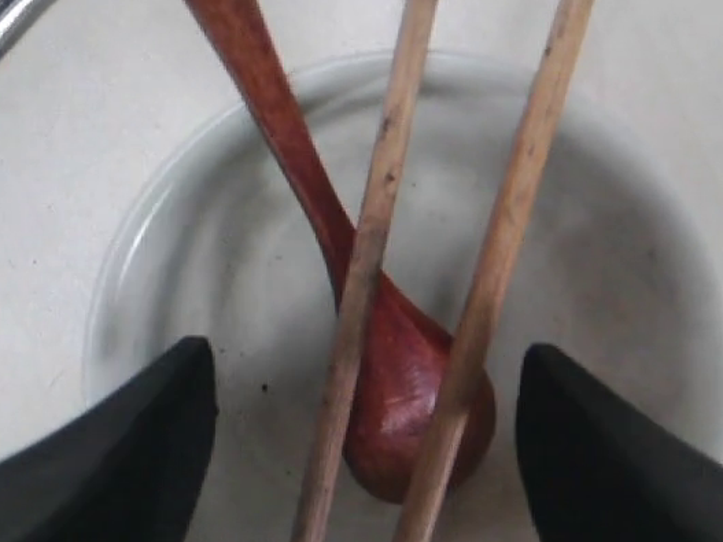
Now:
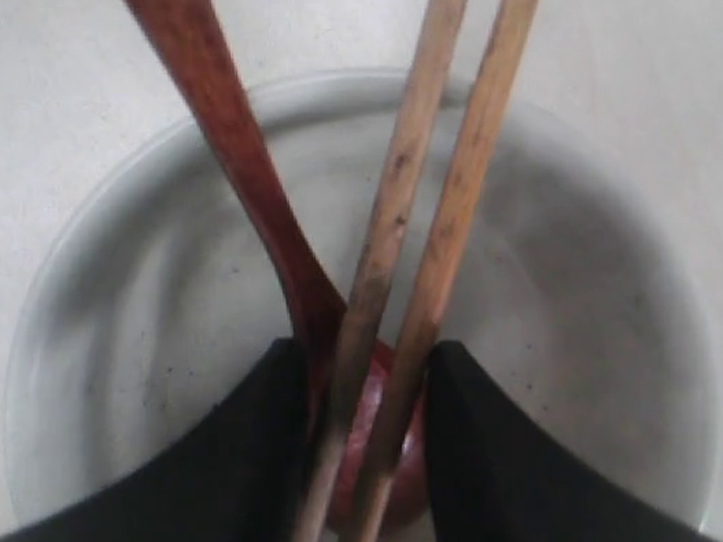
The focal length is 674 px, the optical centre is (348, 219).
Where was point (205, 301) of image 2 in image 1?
[252, 286]
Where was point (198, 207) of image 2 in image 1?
[244, 194]
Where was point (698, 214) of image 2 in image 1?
[715, 191]
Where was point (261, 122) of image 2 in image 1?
[300, 101]
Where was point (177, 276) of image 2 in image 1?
[227, 261]
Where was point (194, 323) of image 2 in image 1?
[242, 306]
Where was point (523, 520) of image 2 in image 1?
on the gripper
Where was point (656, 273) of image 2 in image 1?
[669, 226]
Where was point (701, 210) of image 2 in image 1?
[717, 187]
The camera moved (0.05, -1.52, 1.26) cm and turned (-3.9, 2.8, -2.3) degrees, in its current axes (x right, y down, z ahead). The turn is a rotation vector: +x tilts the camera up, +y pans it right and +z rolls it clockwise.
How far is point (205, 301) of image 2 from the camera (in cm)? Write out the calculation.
In image 1: (252, 286)
Lens distortion: small
Corrected for the turn = (252, 286) rotated by (3.9, -2.8, 2.3) degrees = (217, 236)
Shift in y = 236 - 301 = -65 px
Pixels from centre = 236 - 219 = 17 px
Depth = (focal length * move down - pixels from centre * move ahead) / shift = (674 * (-1.52) - 17 * 1.26) / (-65) = (-1024.48 - 21.42) / (-65) = -1045.9 / (-65) = 16.1 cm
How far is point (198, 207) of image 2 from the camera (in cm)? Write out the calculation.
In image 1: (244, 194)
Lens distortion: small
Corrected for the turn = (244, 194) rotated by (3.9, -2.8, 2.3) degrees = (211, 143)
Shift in y = 143 - 207 = -64 px
Pixels from centre = 143 - 219 = -76 px
Depth = (focal length * move down - pixels from centre * move ahead) / shift = (674 * (-1.52) - (-76) * 1.26) / (-64) = (-1024.48 - (-95.76)) / (-64) = -928.72 / (-64) = 14.5 cm
